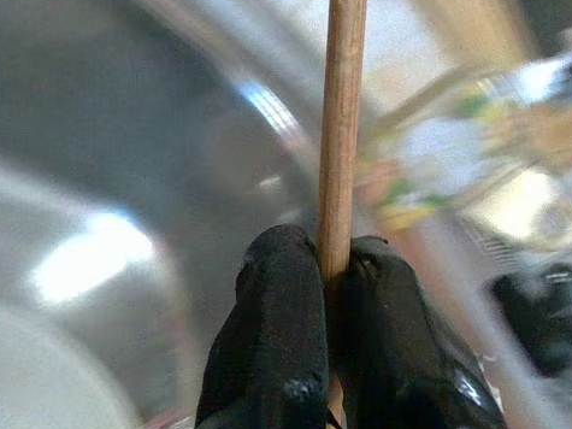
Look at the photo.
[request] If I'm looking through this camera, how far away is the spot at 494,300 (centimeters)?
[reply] 39.3 cm.
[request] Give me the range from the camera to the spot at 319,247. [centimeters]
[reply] 8.9 cm.
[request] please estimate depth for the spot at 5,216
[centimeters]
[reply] 28.0 cm.
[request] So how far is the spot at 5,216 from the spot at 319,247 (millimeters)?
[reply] 255 mm.
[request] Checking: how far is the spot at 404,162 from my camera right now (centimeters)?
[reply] 35.4 cm.
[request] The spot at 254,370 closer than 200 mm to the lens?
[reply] Yes.
